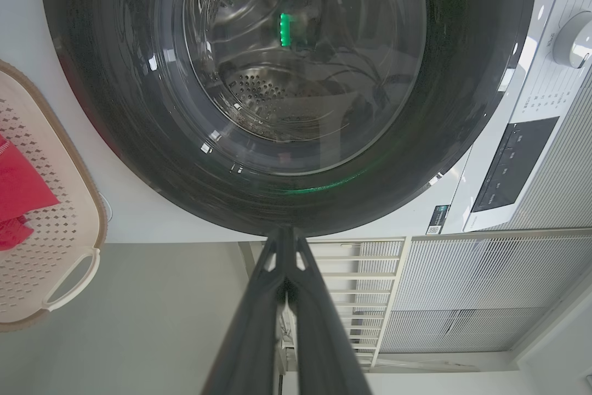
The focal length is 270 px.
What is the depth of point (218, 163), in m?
0.39
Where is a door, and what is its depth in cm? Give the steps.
Position in the image: (115, 137)
Edges: (89, 118), (489, 118)
Size in the image = 489 - 89 = 400 px
Real size ≈ 47.1 cm
Depth = focal length · real size / size in the image = 270 · 47.1 / 400 = 31.8 cm
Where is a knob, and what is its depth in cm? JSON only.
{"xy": [575, 38], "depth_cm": 28.0}
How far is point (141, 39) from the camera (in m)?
0.29
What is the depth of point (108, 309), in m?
0.62
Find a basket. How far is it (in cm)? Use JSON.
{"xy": [71, 202], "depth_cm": 41.6}
